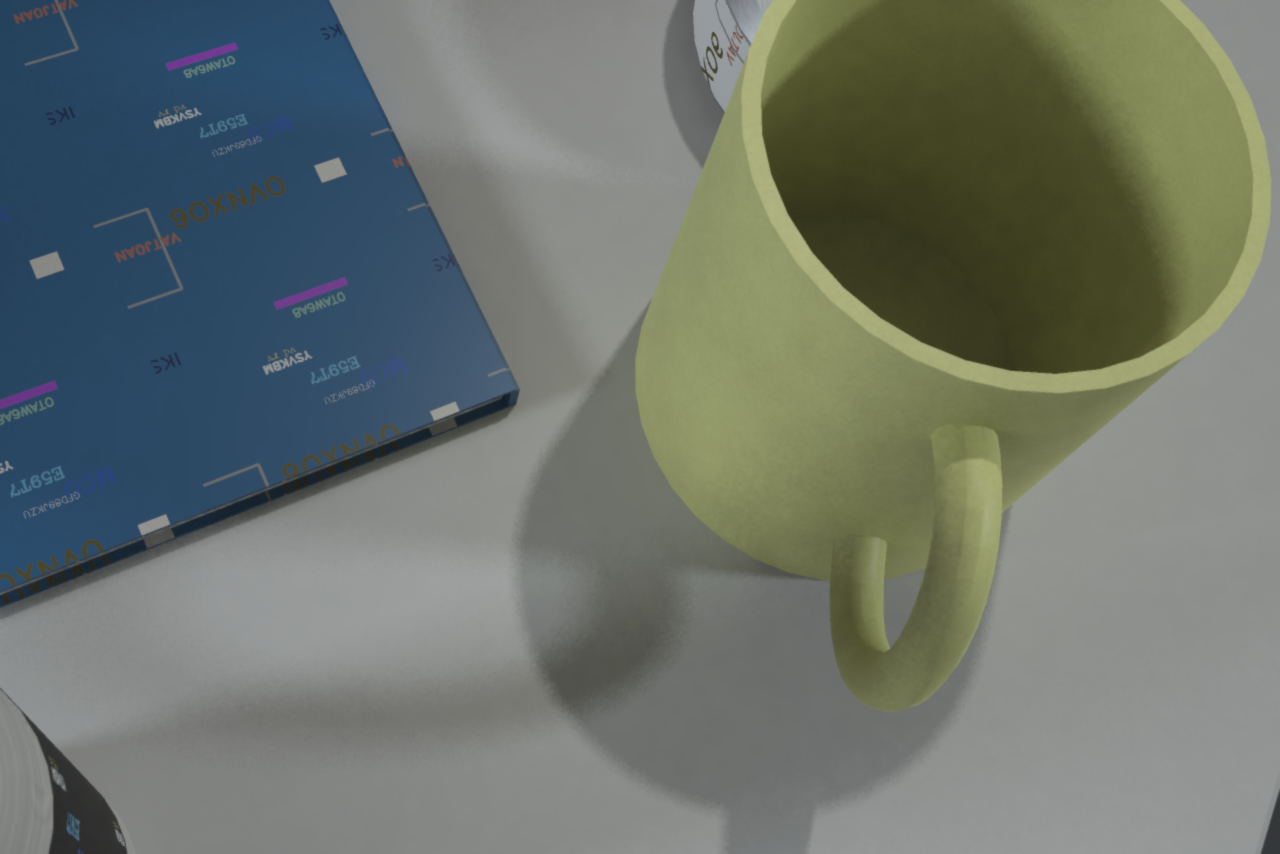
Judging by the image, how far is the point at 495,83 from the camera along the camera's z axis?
35.8cm

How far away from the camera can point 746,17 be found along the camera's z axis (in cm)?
33.6

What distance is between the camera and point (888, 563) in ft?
1.046

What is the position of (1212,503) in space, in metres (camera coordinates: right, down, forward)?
(0.122, 0.016, 0.350)

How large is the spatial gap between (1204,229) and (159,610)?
0.649 ft

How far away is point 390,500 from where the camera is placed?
32.1 cm

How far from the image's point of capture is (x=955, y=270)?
0.355m

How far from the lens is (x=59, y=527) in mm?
299

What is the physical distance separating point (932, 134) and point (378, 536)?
134 mm

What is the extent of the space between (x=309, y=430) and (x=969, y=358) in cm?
13.9

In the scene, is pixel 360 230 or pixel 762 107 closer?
pixel 762 107

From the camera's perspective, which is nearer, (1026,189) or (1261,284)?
(1026,189)

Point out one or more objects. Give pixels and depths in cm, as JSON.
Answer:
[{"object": "mug", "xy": [963, 241], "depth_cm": 34.7}]

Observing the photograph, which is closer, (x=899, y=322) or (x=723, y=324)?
(x=723, y=324)

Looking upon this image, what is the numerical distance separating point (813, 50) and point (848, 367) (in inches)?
2.74

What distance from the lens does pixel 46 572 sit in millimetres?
296

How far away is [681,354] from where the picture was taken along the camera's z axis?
0.297 m

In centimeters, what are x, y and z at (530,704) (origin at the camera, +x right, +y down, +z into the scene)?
(-2.1, 5.3, 31.1)
